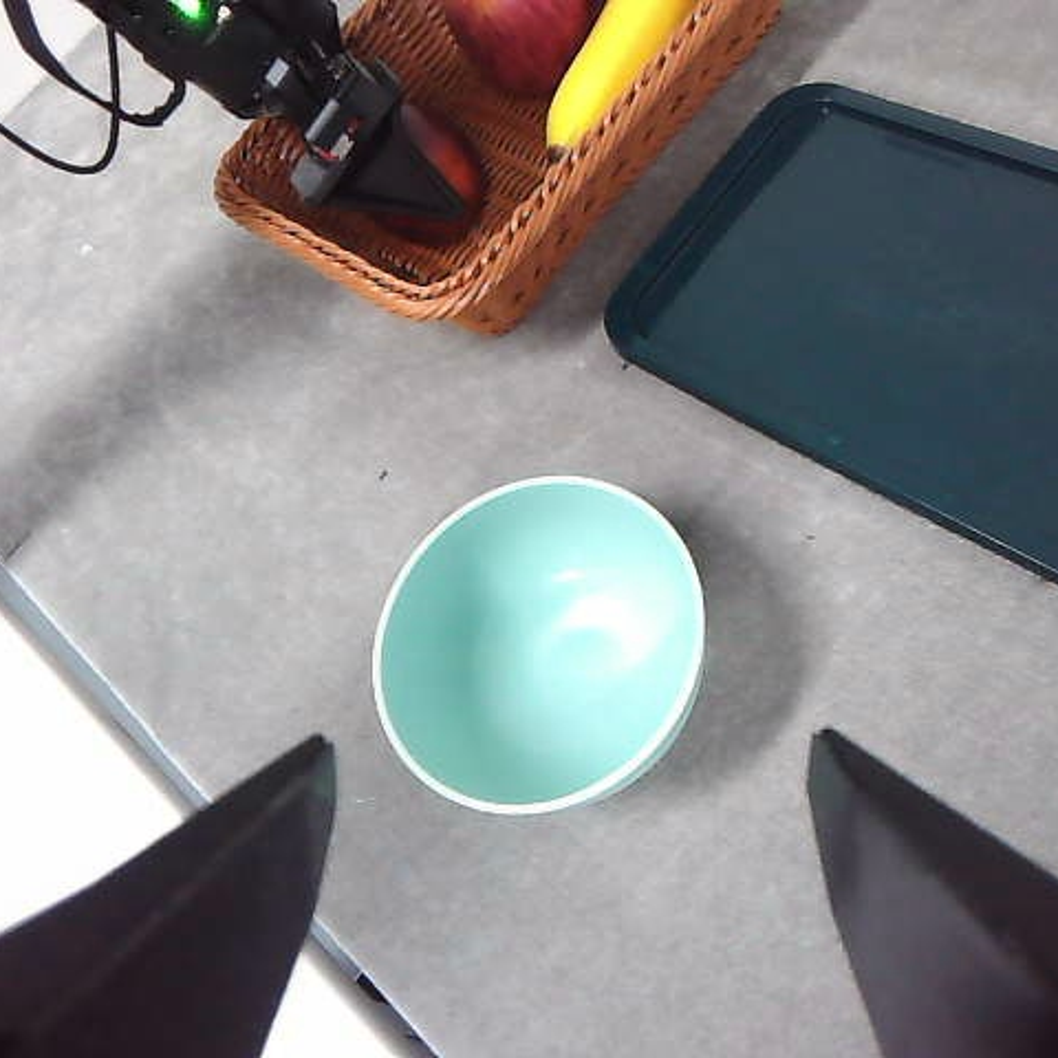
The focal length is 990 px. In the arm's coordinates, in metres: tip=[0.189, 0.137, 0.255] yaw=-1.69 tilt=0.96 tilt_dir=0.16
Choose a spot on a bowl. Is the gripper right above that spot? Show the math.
Bowl: at (541, 644)
Going straight down, the gripper lands at: (831, 979)
Offset right in the image ≈ -0.095 m
Offset up in the image ≈ 0.121 m
Image right, in the arm's axes = (cos(yaw), sin(yaw)) = (cos(-1.69), sin(-1.69)) = (-0.119, -0.993)
Image up, in the arm's axes = (-sin(yaw), cos(yaw)) = (0.993, -0.119)
Move = offset right × image right + offset up × image up = -0.095 × (-0.119, -0.993) + 0.121 × (0.993, -0.119) = (0.131, 0.080) m
Goal = tip + move = (0.189, 0.137) + (0.131, 0.080) = (0.320, 0.217) m
Length of the move = √(0.131² + 0.080²) = 0.153 m
Lined up (within 0.02 m)? 0.153 ≥ 0.02, so no
